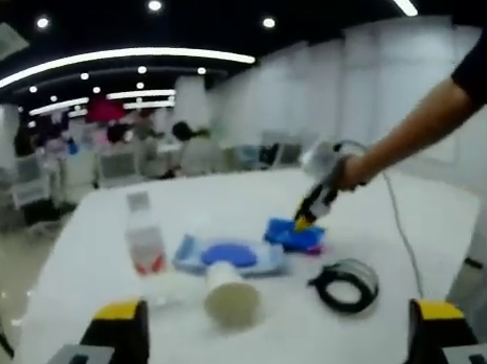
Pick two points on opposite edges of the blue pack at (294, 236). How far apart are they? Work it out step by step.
Real size ≈ 12.2 cm
Opposite edges: (266, 230), (319, 243)
Size in pixels = √((319 - 266)² + (243 - 230)²) = 55 px
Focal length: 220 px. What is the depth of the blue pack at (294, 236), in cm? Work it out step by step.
Distance from the camera = focal length · real size / size in pixels = 220 · 12.2 / 55 = 48.8 cm
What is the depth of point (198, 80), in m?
4.875
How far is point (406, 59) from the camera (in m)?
1.787
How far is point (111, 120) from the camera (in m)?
2.262
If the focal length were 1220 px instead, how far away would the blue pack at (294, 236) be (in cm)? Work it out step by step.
Distance from the camera = focal length · real size / size in pixels = 1220 · 12.2 / 55 = 270.6 cm
